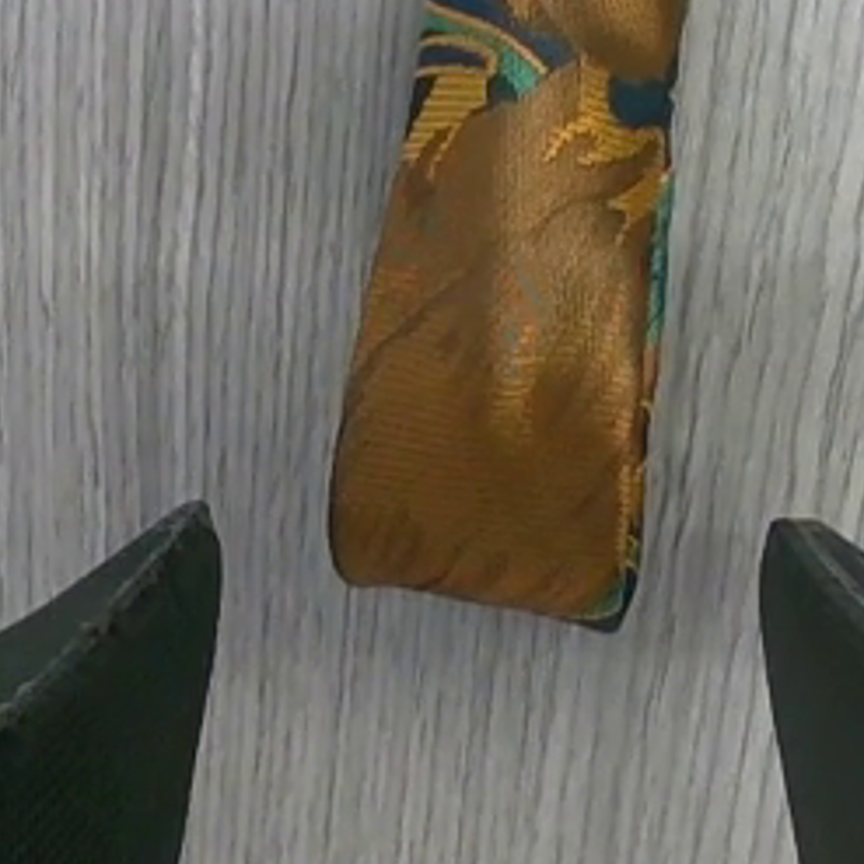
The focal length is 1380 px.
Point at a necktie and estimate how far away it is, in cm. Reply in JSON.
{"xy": [487, 470], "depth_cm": 13.5}
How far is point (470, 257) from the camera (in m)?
0.13
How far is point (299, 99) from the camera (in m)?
0.16
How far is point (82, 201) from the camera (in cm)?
16.6
